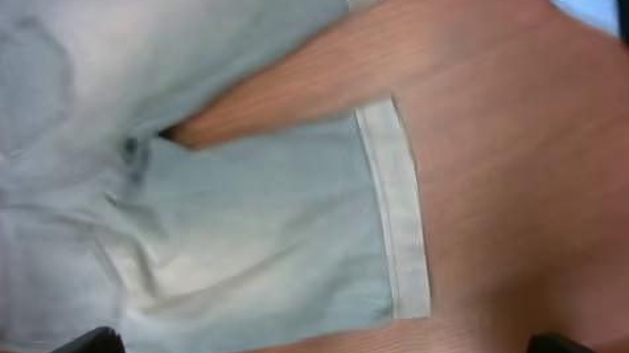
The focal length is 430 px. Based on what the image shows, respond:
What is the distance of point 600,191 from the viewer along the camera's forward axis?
343 mm

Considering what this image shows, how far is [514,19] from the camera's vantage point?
0.359 m

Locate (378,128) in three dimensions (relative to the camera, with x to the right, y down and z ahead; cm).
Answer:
(5.8, -4.3, 39.1)

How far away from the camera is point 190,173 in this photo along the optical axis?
44.2cm

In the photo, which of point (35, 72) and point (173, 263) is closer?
point (173, 263)

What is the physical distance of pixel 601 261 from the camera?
343mm

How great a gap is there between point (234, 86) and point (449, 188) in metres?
0.227

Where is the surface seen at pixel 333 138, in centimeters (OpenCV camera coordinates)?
(1.8, -3.5, 40.2)

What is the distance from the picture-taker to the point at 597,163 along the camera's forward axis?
1.127 ft

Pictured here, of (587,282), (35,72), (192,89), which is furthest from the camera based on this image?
(35,72)

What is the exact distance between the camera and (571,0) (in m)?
0.343

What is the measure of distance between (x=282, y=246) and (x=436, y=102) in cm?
19.6

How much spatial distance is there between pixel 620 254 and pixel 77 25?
1.878 ft

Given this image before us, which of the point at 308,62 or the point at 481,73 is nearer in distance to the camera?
the point at 481,73

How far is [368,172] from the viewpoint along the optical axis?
1.293 feet

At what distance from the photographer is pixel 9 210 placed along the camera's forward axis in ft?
1.656

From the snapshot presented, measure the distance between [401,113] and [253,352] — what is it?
0.277 m

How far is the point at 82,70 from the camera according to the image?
474 mm

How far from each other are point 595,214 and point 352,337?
0.778 feet

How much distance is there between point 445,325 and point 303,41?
293 millimetres

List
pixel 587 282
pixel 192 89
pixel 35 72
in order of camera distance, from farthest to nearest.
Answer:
pixel 35 72, pixel 192 89, pixel 587 282

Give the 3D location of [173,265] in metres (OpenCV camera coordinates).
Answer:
(-0.147, 0.093, 0.447)
